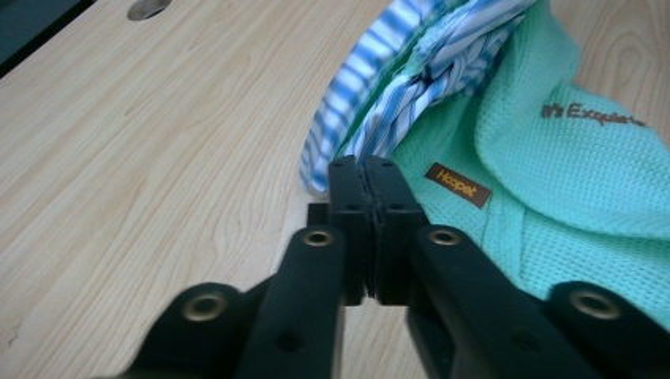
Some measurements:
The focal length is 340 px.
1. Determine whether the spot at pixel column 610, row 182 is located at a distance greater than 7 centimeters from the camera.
yes
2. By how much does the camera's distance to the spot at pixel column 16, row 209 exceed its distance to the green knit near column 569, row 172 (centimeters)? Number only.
7.2
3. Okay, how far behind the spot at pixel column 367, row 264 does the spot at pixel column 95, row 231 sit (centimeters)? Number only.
12.2
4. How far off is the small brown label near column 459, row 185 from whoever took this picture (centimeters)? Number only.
16.4
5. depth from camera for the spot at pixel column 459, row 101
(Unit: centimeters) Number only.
18.0
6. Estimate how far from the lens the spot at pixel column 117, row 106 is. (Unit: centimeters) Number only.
26.4
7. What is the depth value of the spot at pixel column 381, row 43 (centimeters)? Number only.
10.8
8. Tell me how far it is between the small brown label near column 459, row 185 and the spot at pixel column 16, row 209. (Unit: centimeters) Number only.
28.0
